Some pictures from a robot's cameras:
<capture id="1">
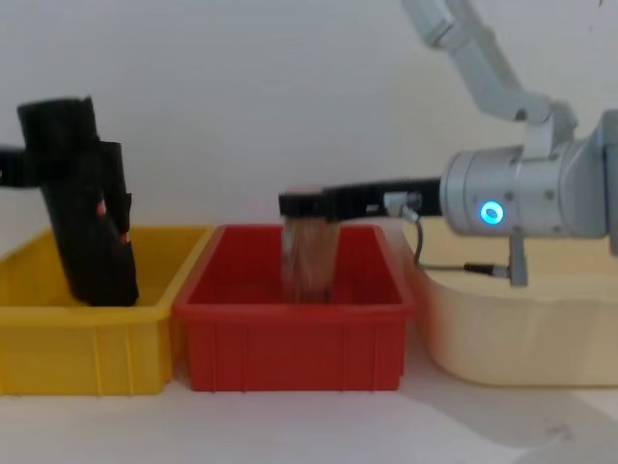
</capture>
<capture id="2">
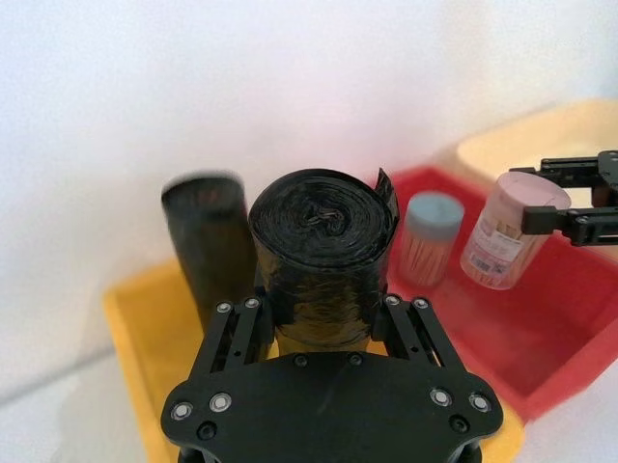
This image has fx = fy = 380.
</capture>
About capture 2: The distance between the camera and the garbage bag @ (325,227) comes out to 12.7 centimeters.
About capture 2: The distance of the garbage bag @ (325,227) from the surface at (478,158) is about 43.6 centimeters.
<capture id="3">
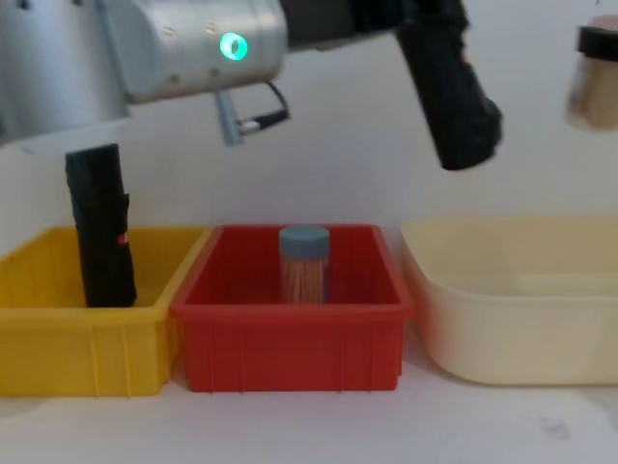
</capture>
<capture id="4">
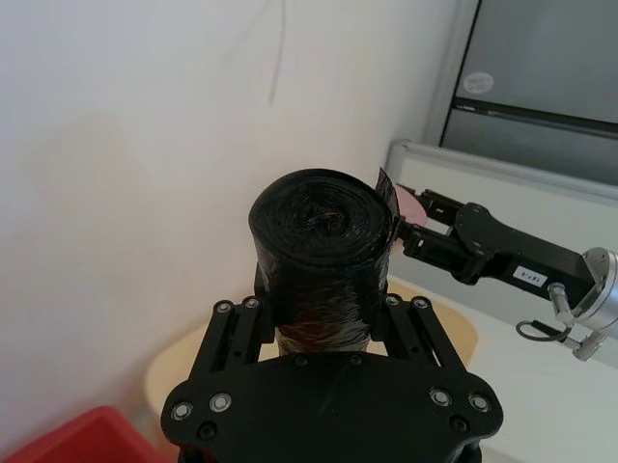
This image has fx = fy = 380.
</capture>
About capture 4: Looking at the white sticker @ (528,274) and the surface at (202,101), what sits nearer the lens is the white sticker @ (528,274).
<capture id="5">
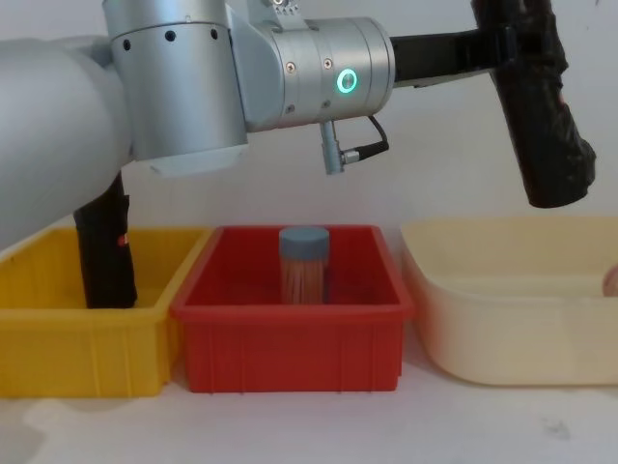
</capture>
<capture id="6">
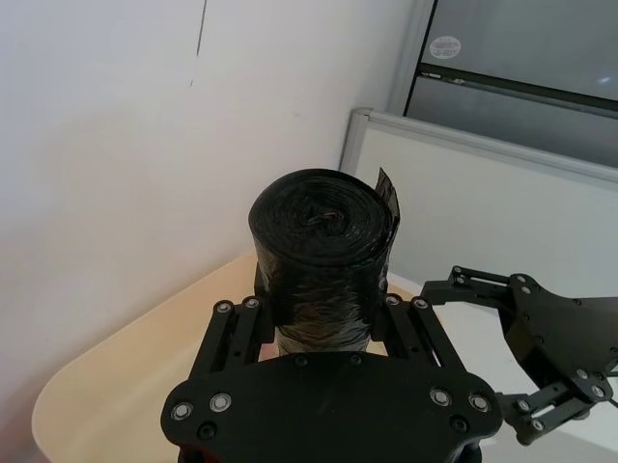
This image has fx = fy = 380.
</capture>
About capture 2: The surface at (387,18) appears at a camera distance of 33.2 centimeters.
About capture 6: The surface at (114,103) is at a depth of 25.8 centimeters.
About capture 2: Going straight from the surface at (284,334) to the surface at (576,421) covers 26.2 centimeters.
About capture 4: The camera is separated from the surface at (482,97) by 89.5 centimeters.
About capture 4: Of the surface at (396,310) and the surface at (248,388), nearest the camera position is the surface at (248,388).
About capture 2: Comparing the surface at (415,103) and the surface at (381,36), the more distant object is the surface at (415,103).
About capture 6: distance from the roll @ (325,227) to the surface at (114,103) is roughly 20.4 centimeters
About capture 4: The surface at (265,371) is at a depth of 12.2 centimeters.
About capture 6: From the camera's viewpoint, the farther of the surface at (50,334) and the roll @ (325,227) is the surface at (50,334).
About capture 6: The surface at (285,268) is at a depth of 13.2 centimeters.
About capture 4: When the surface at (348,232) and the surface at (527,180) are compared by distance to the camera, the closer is the surface at (348,232).
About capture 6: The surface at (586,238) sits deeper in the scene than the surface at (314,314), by 52.1 centimeters.
